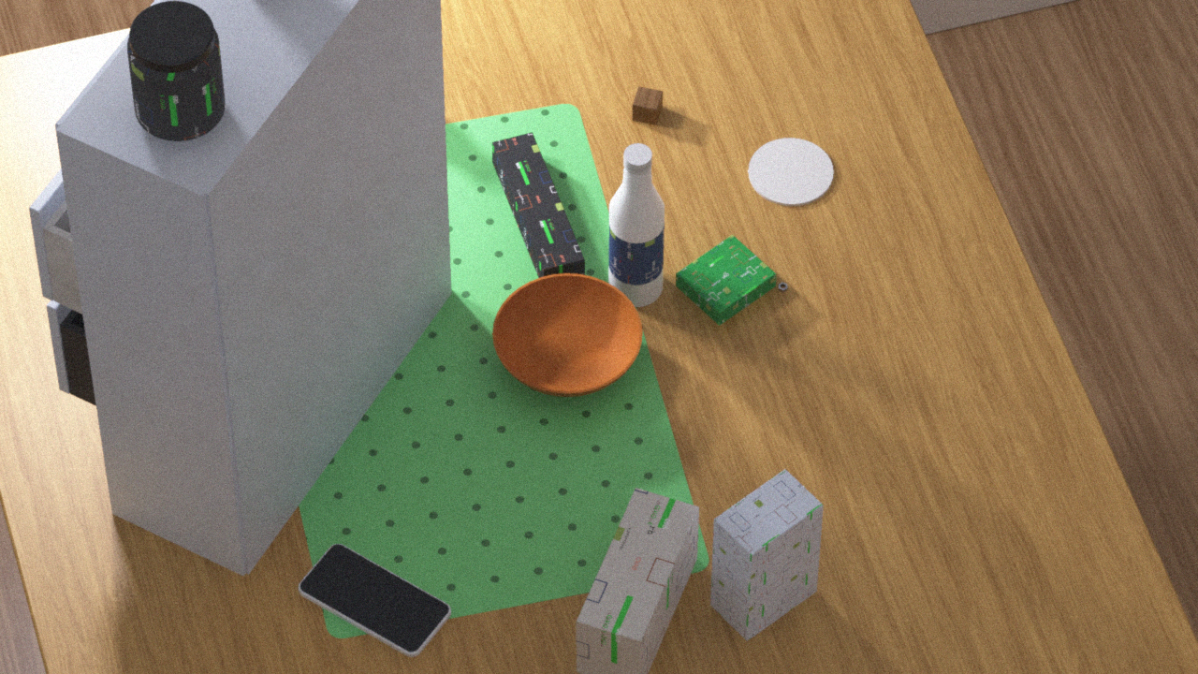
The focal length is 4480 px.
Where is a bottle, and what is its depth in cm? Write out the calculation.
Position in the image: (636, 231)
Edge pixels: (609, 224), (663, 225)
Size in pixels = √((663 − 609)² + (225 − 224)²) = 54 px
Real size ≈ 5.9 cm
Distance from the camera = focal length × real size / size in pixels = 4480 × 5.9 / 54 = 489.5 cm
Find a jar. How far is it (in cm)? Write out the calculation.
Position in the image: (176, 71)
Edge pixels: (130, 75), (220, 66)
Size in pixels = √((220 − 130)² + (75 − 66)²) = 90 px
Real size ≈ 8.5 cm
Distance from the camera = focal length × real size / size in pixels = 4480 × 8.5 / 90 = 423.1 cm
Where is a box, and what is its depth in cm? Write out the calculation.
Position in the image: (536, 206)
Edge pixels: (515, 217), (559, 199)
Size in pixels = √((559 − 515)² + (217 − 199)²) = 48 px
Real size ≈ 5.4 cm
Distance from the camera = focal length × real size / size in pixels = 4480 × 5.4 / 48 = 504.0 cm
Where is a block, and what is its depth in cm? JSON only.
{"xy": [647, 106], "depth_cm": 508.5}
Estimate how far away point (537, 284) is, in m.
4.92
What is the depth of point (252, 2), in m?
4.36
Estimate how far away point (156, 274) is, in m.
4.37
